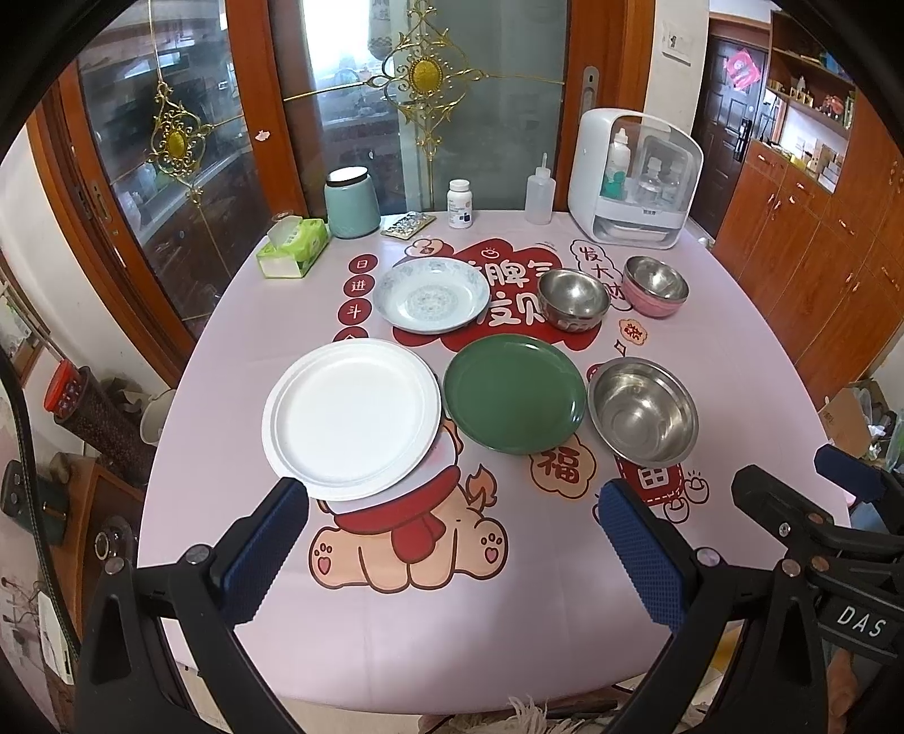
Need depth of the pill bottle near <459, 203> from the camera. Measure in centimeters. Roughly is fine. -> Roughly 63 cm
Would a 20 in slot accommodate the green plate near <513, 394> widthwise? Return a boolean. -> True
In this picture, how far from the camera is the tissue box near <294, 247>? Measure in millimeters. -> Roughly 572 mm
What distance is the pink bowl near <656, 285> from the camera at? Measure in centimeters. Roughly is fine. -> Roughly 51 cm
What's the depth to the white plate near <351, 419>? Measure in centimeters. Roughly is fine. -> Roughly 42 cm
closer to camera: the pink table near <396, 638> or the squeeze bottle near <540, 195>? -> The pink table
